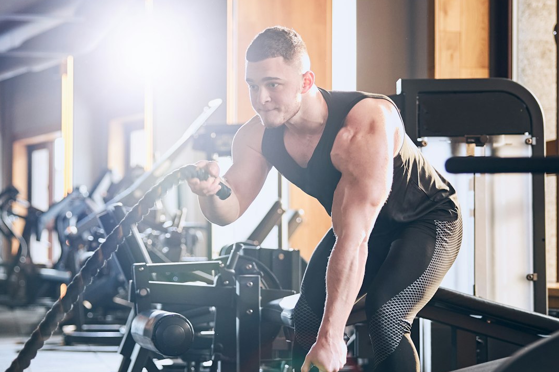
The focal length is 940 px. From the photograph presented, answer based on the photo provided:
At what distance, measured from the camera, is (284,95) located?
7.62 feet

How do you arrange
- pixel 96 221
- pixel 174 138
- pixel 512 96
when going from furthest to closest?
pixel 174 138
pixel 96 221
pixel 512 96

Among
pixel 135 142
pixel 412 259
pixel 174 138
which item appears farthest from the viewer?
pixel 135 142

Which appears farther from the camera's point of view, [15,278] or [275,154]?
[15,278]

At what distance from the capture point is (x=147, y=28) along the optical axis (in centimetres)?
840

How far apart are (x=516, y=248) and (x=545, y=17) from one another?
133 cm

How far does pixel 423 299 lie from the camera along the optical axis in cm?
248

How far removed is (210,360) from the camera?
3957 millimetres

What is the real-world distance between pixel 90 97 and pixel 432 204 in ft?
27.9

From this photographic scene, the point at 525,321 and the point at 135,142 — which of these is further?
the point at 135,142

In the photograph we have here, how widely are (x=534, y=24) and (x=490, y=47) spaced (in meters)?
0.21

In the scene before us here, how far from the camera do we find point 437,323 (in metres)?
3.31

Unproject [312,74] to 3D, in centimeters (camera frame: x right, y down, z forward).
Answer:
(8, -28, 242)

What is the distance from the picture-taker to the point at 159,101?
27.6ft

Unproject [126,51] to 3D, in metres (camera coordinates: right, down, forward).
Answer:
(-1.61, -1.42, 9.89)

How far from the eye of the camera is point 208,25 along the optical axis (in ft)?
27.4

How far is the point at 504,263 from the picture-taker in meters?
3.38

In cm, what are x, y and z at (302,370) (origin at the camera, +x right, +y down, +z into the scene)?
(5, 39, 195)

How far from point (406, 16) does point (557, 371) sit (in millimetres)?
3598

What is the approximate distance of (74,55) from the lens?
411 inches

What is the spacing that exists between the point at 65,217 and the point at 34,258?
4.14 metres

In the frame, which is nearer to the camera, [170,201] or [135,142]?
[170,201]

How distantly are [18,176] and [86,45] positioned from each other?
136 inches
